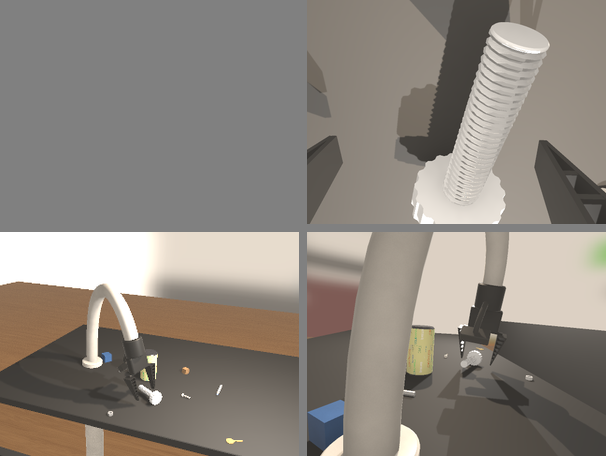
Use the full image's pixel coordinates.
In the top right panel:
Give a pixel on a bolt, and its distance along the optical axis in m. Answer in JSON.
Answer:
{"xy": [481, 136], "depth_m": 0.101}

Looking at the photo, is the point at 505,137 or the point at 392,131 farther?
the point at 392,131

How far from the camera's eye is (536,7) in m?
0.102

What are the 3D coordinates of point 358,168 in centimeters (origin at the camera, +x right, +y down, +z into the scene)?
(-5.7, 3.3, 15.5)

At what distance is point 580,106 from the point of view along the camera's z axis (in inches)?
5.48

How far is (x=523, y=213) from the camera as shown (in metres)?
0.211

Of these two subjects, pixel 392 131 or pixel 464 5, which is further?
pixel 392 131

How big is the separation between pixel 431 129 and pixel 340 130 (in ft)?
0.150

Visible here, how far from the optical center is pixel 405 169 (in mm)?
160

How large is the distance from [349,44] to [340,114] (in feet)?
0.127

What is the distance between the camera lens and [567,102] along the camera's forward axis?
0.137 m

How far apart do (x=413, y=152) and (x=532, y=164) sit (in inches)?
2.99

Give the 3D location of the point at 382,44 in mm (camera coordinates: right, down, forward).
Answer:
(-30, -27, 106)

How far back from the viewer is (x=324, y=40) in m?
0.103

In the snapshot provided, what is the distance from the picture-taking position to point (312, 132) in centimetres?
13.4

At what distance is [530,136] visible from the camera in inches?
5.95
